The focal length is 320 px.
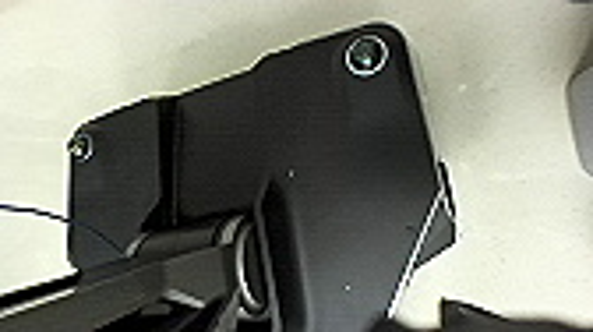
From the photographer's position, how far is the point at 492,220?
2.015 feet

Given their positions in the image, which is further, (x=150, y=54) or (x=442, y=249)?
(x=150, y=54)

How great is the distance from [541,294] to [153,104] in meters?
0.785

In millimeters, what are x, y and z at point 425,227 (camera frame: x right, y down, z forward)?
(155, 75, 382)

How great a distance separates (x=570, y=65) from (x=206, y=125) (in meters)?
0.672

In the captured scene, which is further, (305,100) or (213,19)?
(213,19)

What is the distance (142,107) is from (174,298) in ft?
1.263

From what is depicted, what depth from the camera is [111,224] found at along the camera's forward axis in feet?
1.824

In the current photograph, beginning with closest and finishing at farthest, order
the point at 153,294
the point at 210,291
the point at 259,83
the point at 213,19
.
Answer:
the point at 153,294 → the point at 210,291 → the point at 259,83 → the point at 213,19

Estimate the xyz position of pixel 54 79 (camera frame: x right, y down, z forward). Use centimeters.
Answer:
(-76.9, -27.6, 101.6)

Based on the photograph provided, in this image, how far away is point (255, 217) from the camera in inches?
16.08

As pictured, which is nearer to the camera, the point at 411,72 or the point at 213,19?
the point at 411,72

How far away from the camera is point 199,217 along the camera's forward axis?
0.524 meters

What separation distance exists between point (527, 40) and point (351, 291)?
582mm

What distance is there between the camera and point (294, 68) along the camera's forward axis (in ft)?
1.511

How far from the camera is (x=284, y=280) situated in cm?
42.0

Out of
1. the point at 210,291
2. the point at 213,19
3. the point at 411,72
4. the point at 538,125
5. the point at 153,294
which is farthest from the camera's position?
the point at 213,19

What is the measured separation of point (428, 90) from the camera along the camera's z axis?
655 millimetres

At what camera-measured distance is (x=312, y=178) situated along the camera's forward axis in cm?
43.2

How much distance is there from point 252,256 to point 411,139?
245mm

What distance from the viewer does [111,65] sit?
941 millimetres

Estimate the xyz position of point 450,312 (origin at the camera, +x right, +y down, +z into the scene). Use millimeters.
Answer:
(54, 52, 112)

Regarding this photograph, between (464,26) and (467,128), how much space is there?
8.17 inches
